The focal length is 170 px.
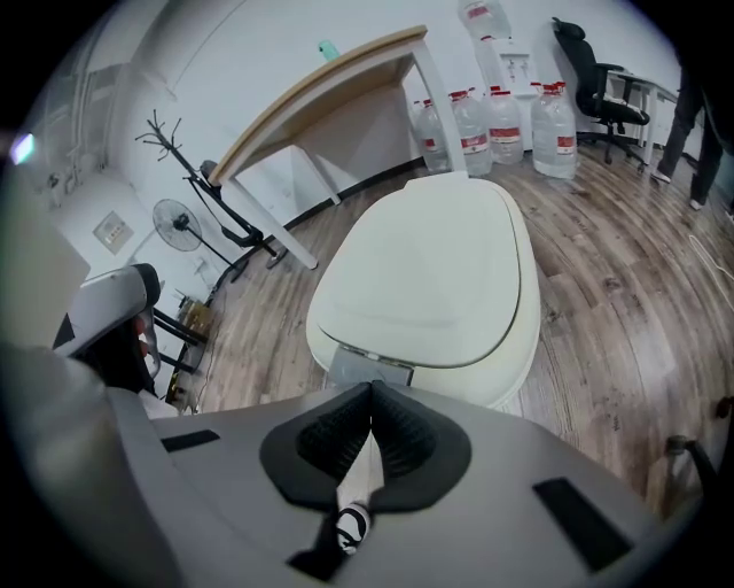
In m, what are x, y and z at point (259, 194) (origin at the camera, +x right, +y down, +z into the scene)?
(-1.297, -1.253, 1.721)

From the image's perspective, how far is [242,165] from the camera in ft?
2.09

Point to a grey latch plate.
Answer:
[369, 366]

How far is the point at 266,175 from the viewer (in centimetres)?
154.1

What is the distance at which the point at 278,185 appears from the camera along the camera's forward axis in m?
1.64

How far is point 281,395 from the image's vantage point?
72.0cm

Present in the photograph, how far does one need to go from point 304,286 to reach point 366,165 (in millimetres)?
1329

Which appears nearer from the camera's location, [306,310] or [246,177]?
[306,310]

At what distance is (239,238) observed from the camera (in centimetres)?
140.0

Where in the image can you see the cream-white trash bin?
(518,346)

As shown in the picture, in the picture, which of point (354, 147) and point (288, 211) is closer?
point (354, 147)

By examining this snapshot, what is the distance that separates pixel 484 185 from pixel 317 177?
1.85 metres

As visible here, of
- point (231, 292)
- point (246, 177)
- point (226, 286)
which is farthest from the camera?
point (226, 286)

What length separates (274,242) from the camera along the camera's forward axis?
211.0 cm

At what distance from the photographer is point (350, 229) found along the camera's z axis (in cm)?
127.6

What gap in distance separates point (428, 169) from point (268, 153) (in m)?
1.30

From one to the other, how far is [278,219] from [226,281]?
1559mm

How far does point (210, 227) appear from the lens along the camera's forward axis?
2.02m

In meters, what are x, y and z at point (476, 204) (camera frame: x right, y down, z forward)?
(0.126, -0.110, 0.170)
